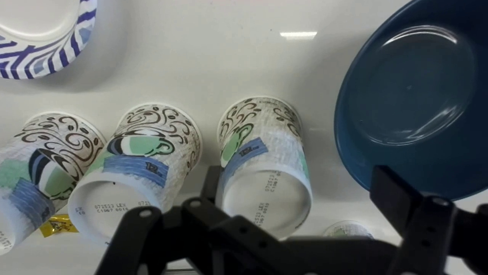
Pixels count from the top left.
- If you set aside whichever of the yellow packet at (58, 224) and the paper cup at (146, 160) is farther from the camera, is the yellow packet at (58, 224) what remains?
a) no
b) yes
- a
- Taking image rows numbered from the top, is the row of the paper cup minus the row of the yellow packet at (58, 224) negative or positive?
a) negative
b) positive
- a
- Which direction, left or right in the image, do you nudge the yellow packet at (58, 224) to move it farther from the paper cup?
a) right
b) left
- b
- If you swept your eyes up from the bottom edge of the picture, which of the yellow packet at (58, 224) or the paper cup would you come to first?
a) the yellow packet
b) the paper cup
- a
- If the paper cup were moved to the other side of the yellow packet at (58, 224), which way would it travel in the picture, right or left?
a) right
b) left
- b
